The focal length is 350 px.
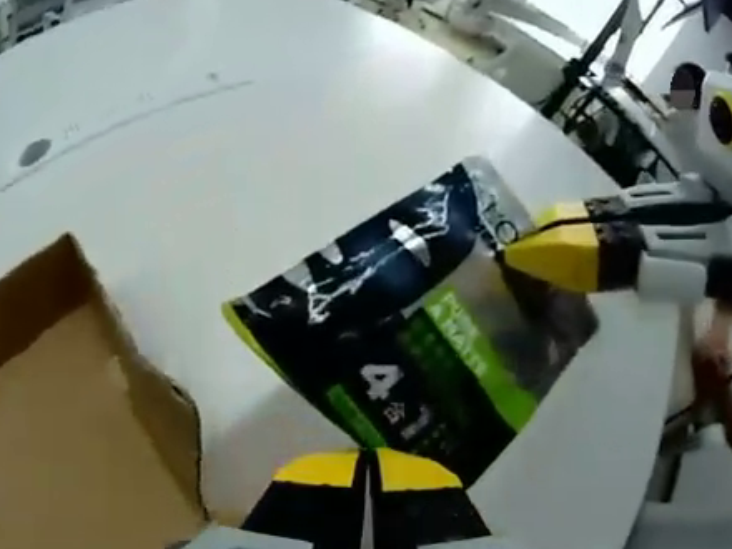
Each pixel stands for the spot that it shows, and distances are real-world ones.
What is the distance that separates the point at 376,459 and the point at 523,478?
5.55 inches

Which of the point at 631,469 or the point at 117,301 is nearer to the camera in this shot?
the point at 117,301

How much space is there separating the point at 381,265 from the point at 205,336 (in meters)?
0.110

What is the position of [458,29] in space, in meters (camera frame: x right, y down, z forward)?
(1.125, -3.043, 3.458)

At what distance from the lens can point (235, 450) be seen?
0.497 ft

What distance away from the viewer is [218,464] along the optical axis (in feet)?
0.475

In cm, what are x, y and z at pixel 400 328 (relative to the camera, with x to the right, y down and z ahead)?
(1.3, 2.1, 13.4)

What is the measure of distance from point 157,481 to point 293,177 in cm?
23.0

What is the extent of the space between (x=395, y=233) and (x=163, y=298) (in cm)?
14.0

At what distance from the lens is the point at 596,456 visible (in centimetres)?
19.9

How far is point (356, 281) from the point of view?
0.135 meters

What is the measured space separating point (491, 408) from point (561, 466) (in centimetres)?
12.0

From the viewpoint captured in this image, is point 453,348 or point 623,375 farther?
point 623,375

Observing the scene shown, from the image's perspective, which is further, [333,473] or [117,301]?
[117,301]

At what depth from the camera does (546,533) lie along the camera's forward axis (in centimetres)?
15.9

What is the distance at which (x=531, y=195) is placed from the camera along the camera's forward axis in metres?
0.355

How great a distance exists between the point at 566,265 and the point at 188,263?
209mm

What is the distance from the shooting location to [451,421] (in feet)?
0.435

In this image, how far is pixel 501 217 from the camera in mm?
163

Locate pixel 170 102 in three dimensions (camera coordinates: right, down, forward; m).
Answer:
(-0.198, -0.176, 0.285)

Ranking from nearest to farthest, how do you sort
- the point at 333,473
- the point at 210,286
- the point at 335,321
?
the point at 333,473, the point at 335,321, the point at 210,286

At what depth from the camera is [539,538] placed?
0.157 meters

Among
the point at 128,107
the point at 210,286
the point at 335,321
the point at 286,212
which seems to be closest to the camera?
the point at 335,321
